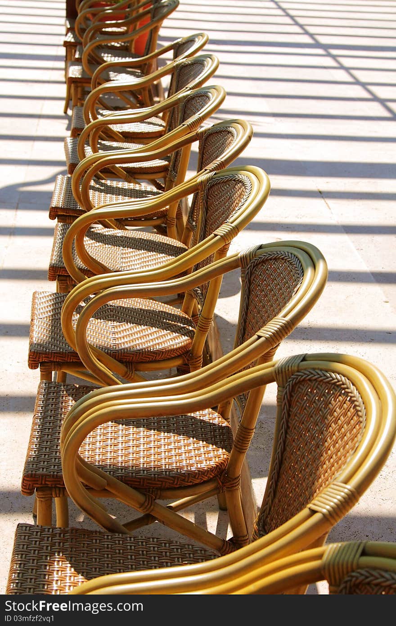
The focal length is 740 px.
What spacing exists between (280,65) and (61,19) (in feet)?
8.71

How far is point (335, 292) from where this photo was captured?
10.5 ft

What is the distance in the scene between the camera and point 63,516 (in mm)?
1690

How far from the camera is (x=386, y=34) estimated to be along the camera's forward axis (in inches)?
326

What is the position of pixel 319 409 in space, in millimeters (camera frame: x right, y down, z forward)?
(192, 151, 1172)

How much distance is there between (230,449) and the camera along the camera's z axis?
165 cm

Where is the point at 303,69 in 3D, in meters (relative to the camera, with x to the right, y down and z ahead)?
(0.94, -2.16, 6.59)

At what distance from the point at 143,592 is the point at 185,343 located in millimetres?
969

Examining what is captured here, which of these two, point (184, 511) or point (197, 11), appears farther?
point (197, 11)

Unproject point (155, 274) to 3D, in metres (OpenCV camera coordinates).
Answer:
(-0.11, -0.10, 1.88)

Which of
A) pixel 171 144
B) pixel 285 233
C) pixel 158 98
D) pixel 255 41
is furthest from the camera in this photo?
pixel 255 41

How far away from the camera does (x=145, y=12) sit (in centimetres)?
446

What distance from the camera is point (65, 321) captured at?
1.89 metres

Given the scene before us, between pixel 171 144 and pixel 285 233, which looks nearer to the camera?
pixel 171 144

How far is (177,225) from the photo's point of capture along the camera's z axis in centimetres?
303

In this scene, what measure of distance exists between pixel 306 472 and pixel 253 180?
37.0 inches

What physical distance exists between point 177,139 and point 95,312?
820 millimetres

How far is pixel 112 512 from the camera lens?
2.04 metres

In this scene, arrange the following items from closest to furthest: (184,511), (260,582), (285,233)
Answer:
(260,582), (184,511), (285,233)

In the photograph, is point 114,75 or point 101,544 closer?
point 101,544

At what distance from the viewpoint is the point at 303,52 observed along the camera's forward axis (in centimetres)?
713

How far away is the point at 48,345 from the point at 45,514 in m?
0.52

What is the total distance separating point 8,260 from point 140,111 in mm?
884
